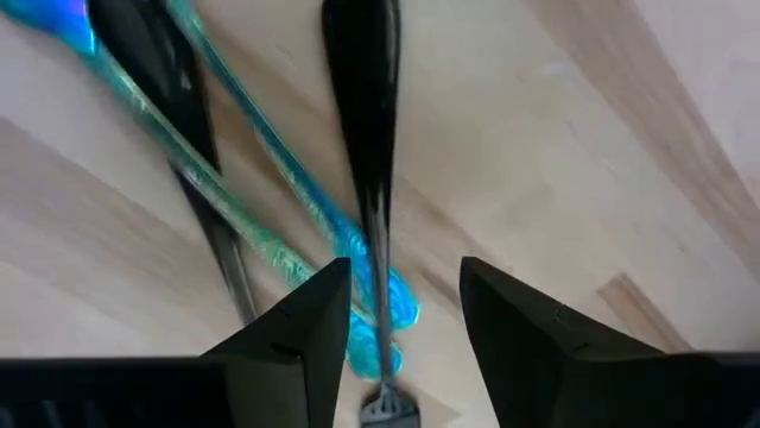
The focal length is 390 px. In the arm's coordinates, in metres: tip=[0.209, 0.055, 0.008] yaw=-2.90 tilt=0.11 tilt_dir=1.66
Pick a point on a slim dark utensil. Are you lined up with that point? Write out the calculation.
Slim dark utensil: pixel (360, 21)
Spot straight below the gripper: (412, 240)
Error right in the picture ~ -0.016 m
Error up in the picture ~ 0.066 m
Picture right, in the arm's axes = (cos(yaw), sin(yaw)) = (cos(-2.90), sin(-2.90)) = (-0.971, -0.239)
Picture up, in the arm's axes = (-sin(yaw), cos(yaw)) = (0.239, -0.971)
Move = error right * picture right + error up * picture up = -0.016 * (-0.971, -0.239) + 0.066 * (0.239, -0.971) = (0.031, -0.060) m
Target = tip + move = (0.209, 0.055) + (0.031, -0.060) = (0.240, -0.005) m
Length of the move = sqrt(0.031**2 + (-0.060)**2) = 0.068 m
Lined up (within 0.02 m)? 0.068 >= 0.02, so no
